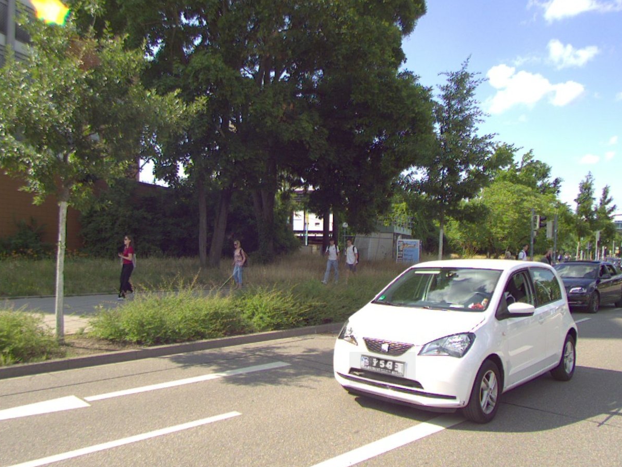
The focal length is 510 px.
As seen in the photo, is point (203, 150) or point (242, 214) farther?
point (242, 214)

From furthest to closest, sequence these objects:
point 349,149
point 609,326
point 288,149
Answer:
point 288,149
point 349,149
point 609,326

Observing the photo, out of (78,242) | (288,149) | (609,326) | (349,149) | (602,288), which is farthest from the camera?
(78,242)

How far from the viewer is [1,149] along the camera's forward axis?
728 cm

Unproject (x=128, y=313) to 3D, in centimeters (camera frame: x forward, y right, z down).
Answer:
(837, -307, 128)

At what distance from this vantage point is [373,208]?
2454 cm

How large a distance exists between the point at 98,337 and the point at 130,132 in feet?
10.6

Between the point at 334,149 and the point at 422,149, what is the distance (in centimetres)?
481

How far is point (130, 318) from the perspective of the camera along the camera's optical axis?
26.2 ft

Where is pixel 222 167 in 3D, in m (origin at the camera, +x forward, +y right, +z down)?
(16.83, -2.94, -2.09)

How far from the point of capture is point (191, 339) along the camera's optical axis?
27.6 ft

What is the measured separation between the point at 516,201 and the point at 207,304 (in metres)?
46.2

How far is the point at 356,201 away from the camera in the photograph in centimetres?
2827

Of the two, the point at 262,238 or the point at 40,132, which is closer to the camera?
the point at 40,132

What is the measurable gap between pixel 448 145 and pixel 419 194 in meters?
2.12

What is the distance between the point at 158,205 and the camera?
100ft

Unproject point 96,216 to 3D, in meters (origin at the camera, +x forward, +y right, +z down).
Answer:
(26.06, -11.21, -0.85)

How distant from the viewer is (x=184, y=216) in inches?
1217

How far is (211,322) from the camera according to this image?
29.0 feet

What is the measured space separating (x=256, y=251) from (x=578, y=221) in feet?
59.5

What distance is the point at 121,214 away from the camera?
84.4 ft

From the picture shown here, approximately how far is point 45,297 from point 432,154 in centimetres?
1122

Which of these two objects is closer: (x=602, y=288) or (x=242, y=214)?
(x=602, y=288)
